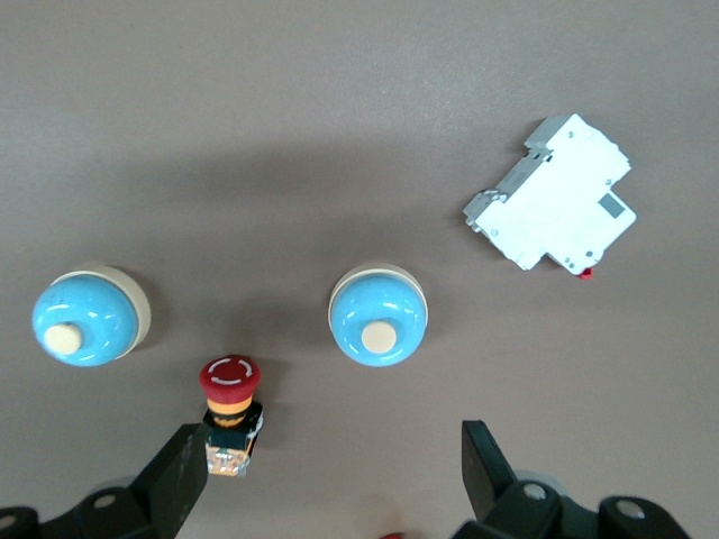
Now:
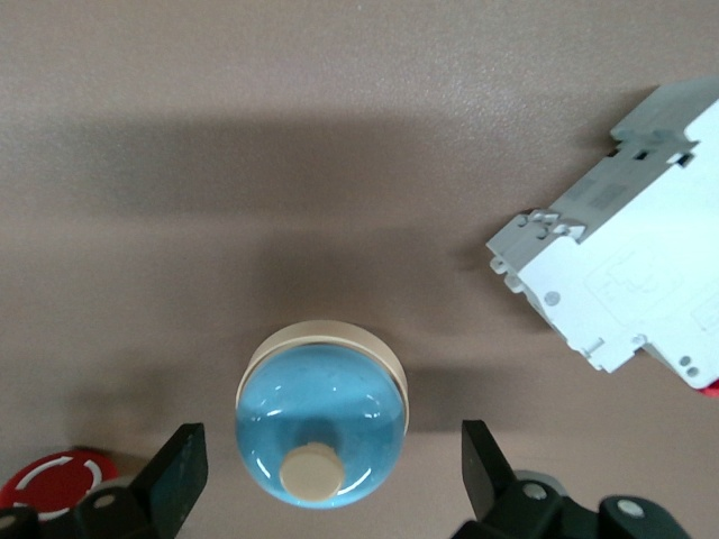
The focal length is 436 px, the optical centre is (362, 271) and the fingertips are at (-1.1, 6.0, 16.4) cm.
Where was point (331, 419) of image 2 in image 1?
[385, 312]
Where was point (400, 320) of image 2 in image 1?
[418, 259]
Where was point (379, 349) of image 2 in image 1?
[407, 275]
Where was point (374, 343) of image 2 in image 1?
[404, 272]
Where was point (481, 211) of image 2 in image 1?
[458, 192]
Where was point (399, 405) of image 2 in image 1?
[421, 304]
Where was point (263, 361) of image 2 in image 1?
[342, 287]
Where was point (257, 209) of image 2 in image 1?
[321, 203]
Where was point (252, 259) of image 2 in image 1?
[329, 231]
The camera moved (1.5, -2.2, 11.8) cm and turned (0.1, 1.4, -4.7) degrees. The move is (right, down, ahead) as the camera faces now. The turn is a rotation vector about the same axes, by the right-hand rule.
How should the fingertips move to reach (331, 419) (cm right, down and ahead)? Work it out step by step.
In image 1: (385, 312)
Lens distortion: small
Corrected for the turn = (385, 312) rotated by (-0.1, -1.4, 4.7) degrees = (371, 314)
Disparity in y = 314 - 419 = -105 px
Pixels from centre = 314 - 271 = 43 px
Depth = (focal length · move down - pixels from centre · move ahead) / disparity = (436 · (-2.2) - 43 · 11.8) / (-105) = (-959.2 - 507.4) / (-105) = -1466.6 / (-105) = 14.0 cm
Right of the camera = (x - centre x) · depth / focal length = (331 - 362) · 14.0 / 436 = -1.0 cm
Down from the camera = (y - centre y) · depth / focal length = (419 - 271) · 14.0 / 436 = 4.8 cm
Offset = (right, down, depth) - fingertips = (-1.0, 4.8, 14.0) - (-1.1, 6.0, 16.4) = (0.1, -1.2, -2.4) cm
Between the fingers? maybe
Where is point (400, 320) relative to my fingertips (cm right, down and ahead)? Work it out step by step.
In image 1: (418, 259)
Lens distortion: small
Corrected for the turn = (418, 259) rotated by (-0.1, -1.4, 4.7) degrees = (408, 264)
Disparity in y = 264 - 320 = -56 px
Pixels from centre = 264 - 271 = -7 px
Depth = (focal length · move down - pixels from centre · move ahead) / disparity = (436 · (-2.2) - (-7) · 11.8) / (-56) = (-959.2 - (-82.6)) / (-56) = -876.6 / (-56) = 15.7 cm
Right of the camera = (x - centre x) · depth / focal length = (400 - 362) · 15.7 / 436 = 1.4 cm
Down from the camera = (y - centre y) · depth / focal length = (320 - 271) · 15.7 / 436 = 1.8 cm
Offset = (right, down, depth) - fingertips = (1.4, 1.8, 15.7) - (-1.1, 6.0, 16.4) = (2.5, -4.2, -0.7) cm
Between the fingers? no
